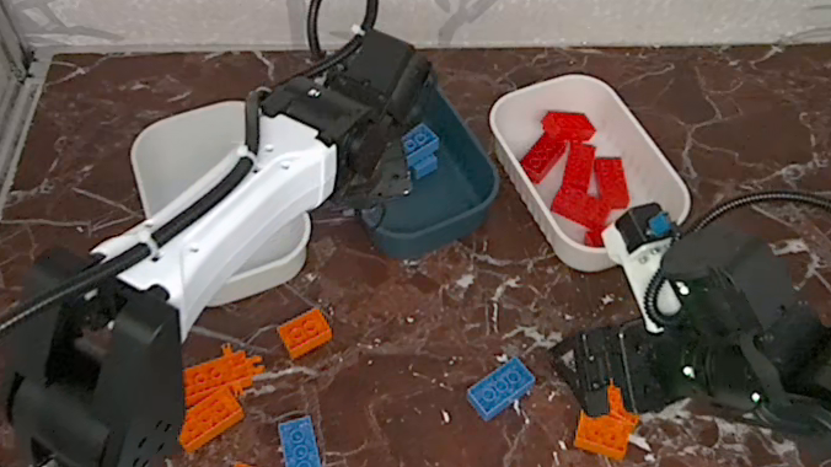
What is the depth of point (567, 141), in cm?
111.1
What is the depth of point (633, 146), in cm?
107.9
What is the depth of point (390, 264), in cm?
102.2
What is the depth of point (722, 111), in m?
1.17
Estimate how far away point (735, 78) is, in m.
1.21
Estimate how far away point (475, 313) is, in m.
0.99
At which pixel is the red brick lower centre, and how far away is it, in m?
(574, 200), 1.057 m
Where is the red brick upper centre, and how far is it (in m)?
(557, 129), 1.096 m
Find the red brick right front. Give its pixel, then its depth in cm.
(543, 155), 108.7 cm
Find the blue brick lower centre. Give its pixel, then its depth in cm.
(491, 395), 90.8 cm
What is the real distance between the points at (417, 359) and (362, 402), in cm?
7.3
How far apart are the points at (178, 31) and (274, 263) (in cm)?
44.3
